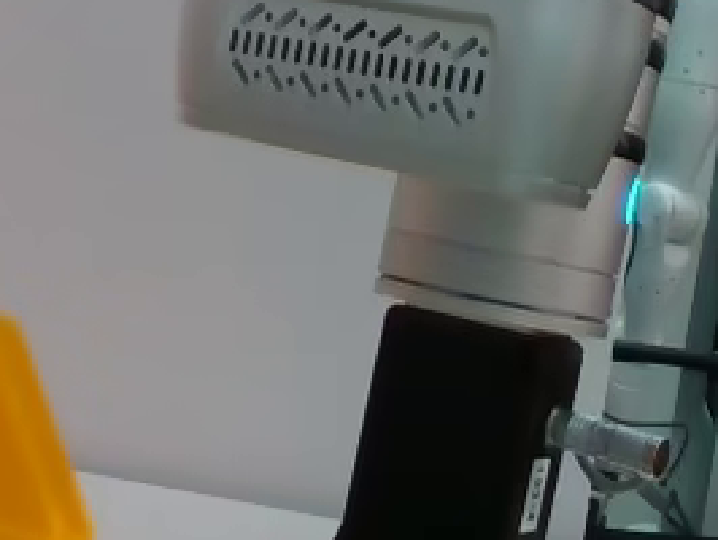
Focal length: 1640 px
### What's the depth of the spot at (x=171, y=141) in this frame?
802 mm

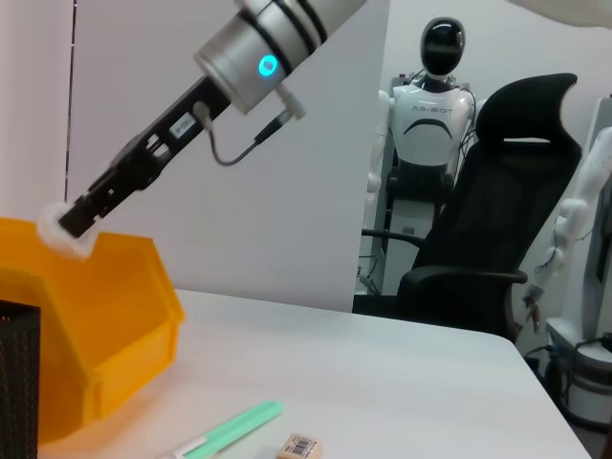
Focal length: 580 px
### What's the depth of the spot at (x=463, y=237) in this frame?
1827 mm

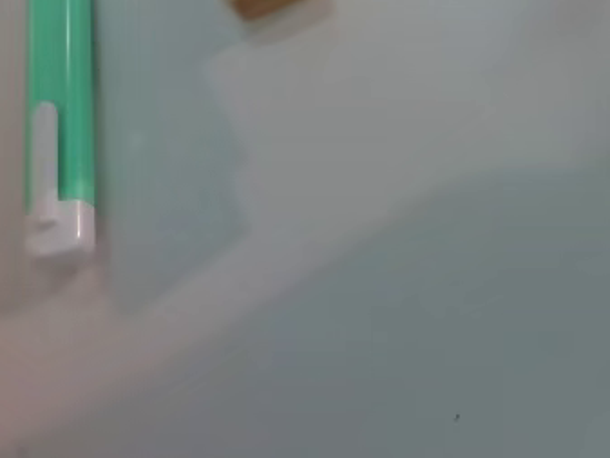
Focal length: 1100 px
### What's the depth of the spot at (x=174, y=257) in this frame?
255 mm

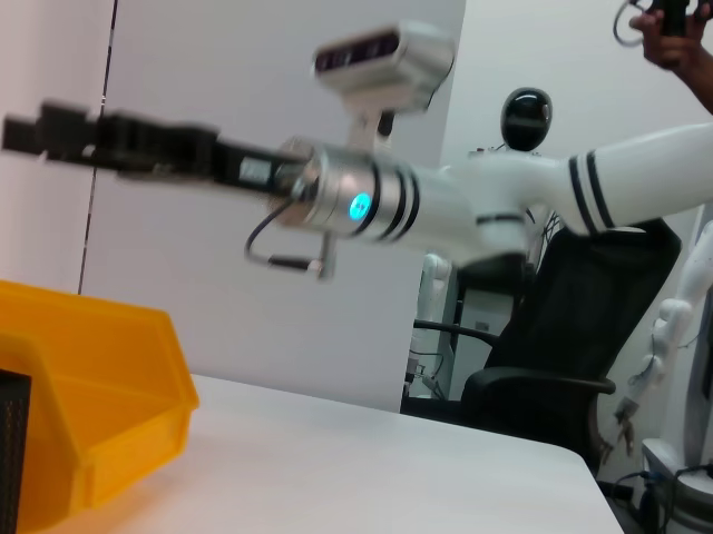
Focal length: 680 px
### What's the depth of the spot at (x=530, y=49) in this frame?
2456 mm

